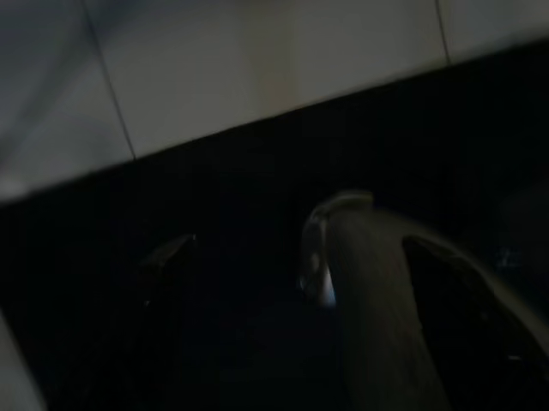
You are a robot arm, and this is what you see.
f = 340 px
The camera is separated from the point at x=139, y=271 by 8.2 centimetres.
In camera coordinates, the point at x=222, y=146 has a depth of 50.2 centimetres.
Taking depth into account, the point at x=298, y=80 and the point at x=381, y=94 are 12.5 centimetres apart.
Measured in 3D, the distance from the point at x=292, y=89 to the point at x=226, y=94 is 9.5 centimetres.
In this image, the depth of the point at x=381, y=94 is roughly 50.3 centimetres.
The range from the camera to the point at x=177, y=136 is 50.0 centimetres.
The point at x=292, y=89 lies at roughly 49.0 centimetres from the camera.
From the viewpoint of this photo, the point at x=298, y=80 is 48.8 centimetres away.
